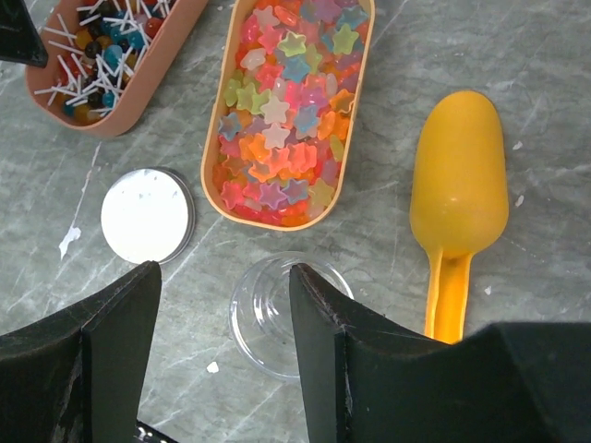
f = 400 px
Checking the orange tray at pixel column 209, row 188 against the yellow scoop at pixel column 459, row 205, the one nearer my gripper is the orange tray.
